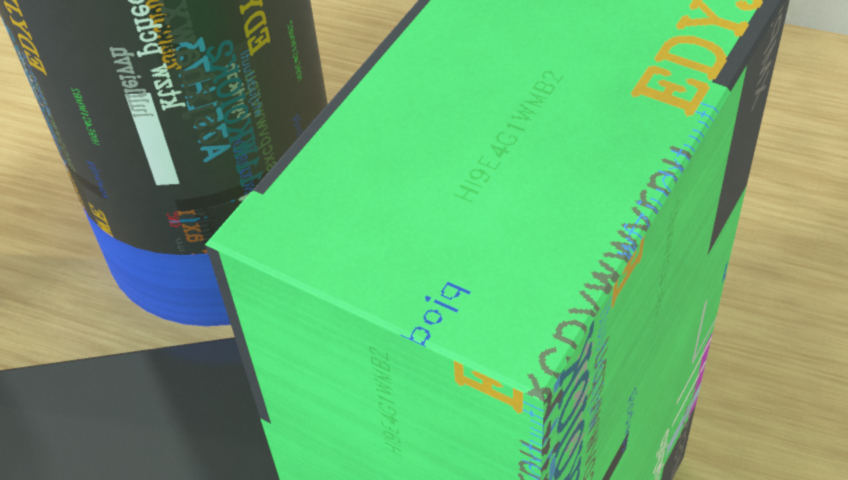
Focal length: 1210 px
From the viewpoint of this photo, the surface at (116,93) is 32.8 centimetres away.
Straight-line distance, the surface at (736,294) to the surface at (249,191): 16.8 centimetres.
Between the surface at (246,19) and the surface at (780,393), the distance is 20.4 centimetres.
In this image, the depth of the surface at (687,387) is roughly 31.6 centimetres.
The camera sees the surface at (96,149) at a depth of 35.0 centimetres.
The camera sees the surface at (780,393) at a depth of 38.6 centimetres.
The surface at (116,93) lies at a distance from the surface at (687,387) of about 17.2 centimetres.
Of the pair the surface at (246,19) and the surface at (736,294), the one farther out is the surface at (736,294).
